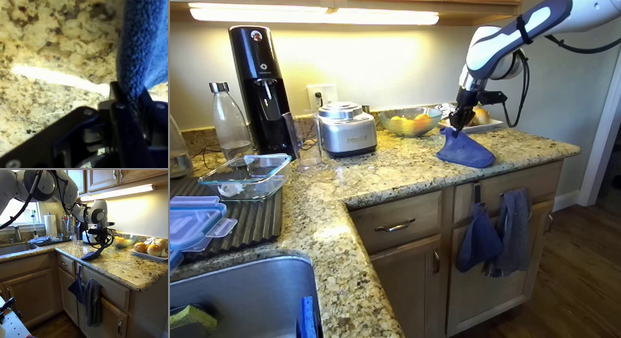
Checking the point at (148, 58) against the point at (89, 50), the farther from the camera turns out to be the point at (89, 50).
The distance from the camera to the point at (0, 86) is 22.9 centimeters.
From where the picture was taken, the point at (123, 83) is about 14.8 centimeters away.
Along the camera's viewing axis, the point at (136, 21) is 13.7 centimeters out.
The point at (113, 0) sits 18.2 centimeters from the camera.
Along the camera's viewing axis, the point at (103, 6) is 18.5 centimeters out.
Between the point at (89, 50) and the point at (148, 58), the distance is 7.7 centimeters.
